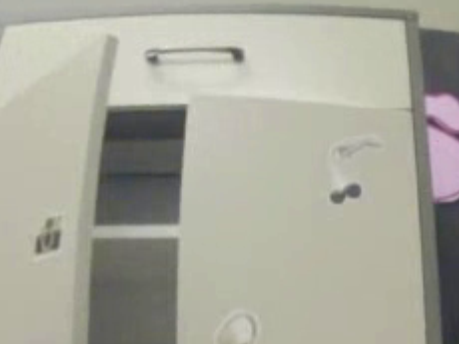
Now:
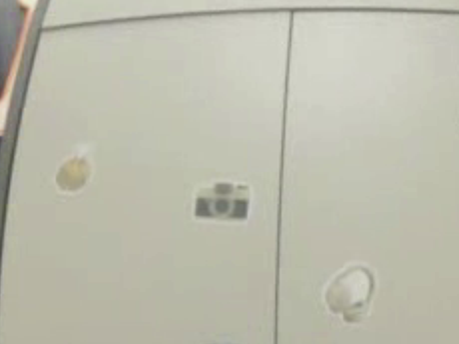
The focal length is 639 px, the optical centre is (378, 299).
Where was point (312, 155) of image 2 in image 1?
[204, 226]
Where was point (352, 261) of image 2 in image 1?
[237, 309]
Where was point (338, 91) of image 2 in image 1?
[225, 173]
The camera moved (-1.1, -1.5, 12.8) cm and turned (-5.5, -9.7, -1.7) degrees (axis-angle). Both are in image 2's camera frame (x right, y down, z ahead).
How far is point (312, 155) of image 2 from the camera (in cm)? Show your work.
In image 1: (204, 226)
Lens distortion: too large to triangulate
Depth by eye ≈ 50.9 cm
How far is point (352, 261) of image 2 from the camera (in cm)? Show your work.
In image 1: (237, 309)
Lens distortion: too large to triangulate
Depth by eye ≈ 50.2 cm
